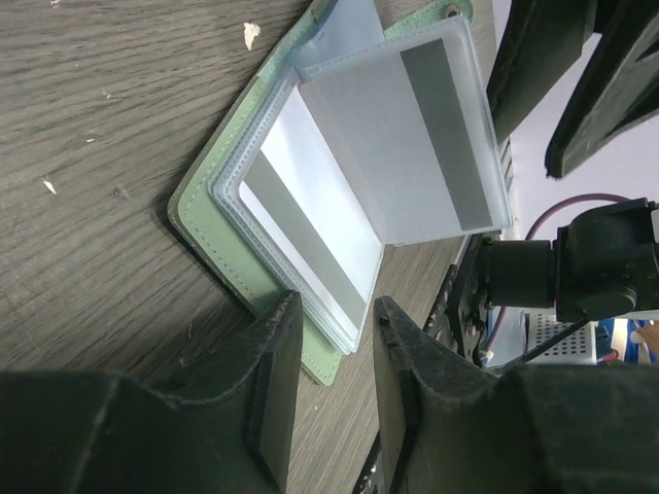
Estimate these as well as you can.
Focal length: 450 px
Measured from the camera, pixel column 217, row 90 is 5 inches away.
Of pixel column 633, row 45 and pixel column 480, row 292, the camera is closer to pixel column 633, row 45.
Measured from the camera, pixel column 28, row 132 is 3 inches away.
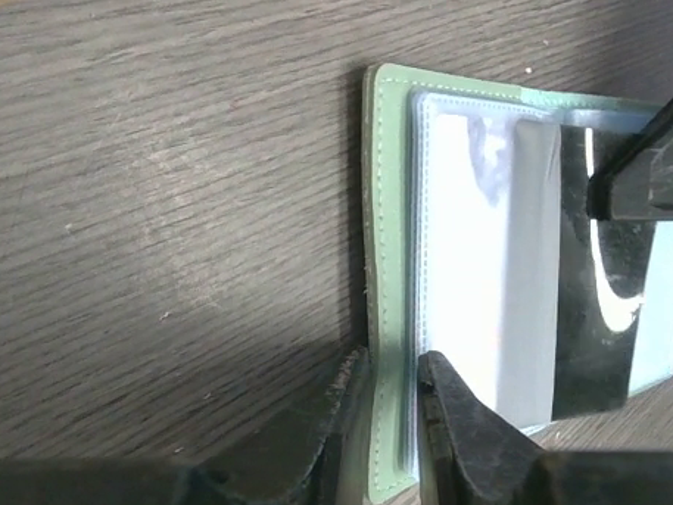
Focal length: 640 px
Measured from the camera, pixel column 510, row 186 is 7 inches away.
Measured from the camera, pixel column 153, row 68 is 5 inches away.
